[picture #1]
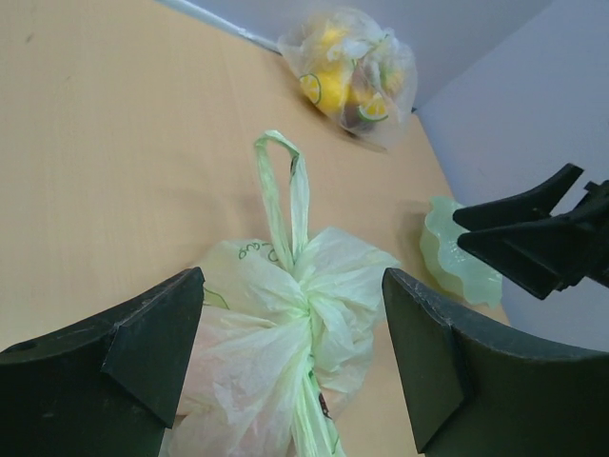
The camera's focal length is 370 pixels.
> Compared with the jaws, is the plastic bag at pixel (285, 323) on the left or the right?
Left
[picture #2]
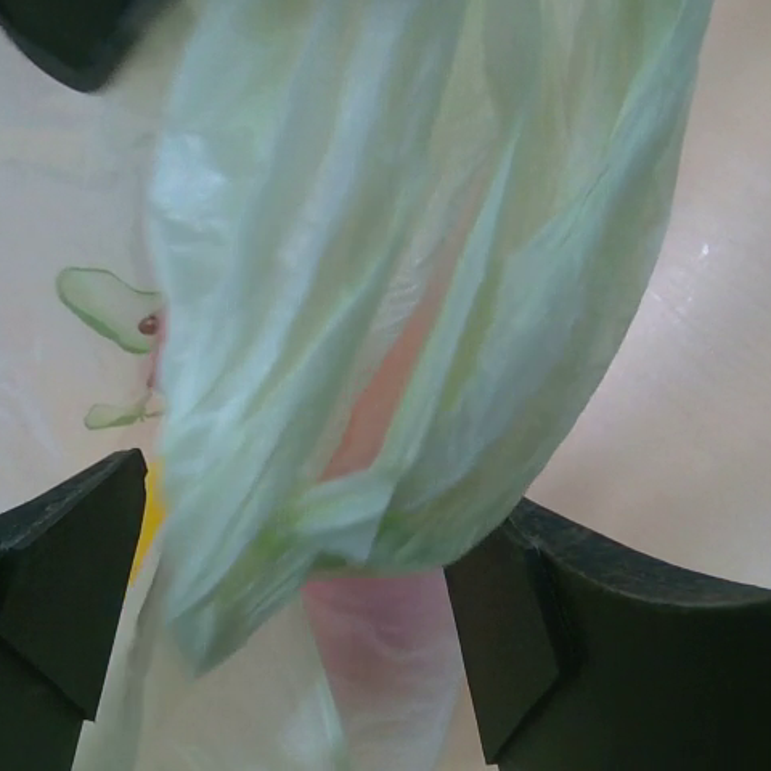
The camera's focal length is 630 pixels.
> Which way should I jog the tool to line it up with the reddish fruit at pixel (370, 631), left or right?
Right
